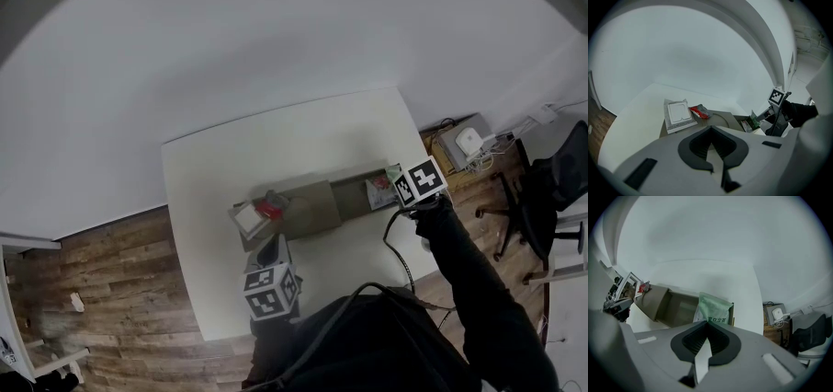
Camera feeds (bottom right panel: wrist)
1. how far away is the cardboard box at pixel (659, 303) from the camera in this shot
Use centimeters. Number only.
15
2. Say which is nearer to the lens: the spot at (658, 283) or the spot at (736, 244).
spot at (736, 244)
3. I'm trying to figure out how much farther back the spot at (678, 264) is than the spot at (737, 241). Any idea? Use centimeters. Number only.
13
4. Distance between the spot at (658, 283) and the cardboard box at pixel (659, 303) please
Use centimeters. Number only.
22
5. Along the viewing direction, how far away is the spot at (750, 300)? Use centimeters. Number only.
20
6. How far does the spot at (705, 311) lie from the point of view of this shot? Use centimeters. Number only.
11
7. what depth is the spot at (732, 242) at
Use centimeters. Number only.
22
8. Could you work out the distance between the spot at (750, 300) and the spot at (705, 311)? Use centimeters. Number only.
20
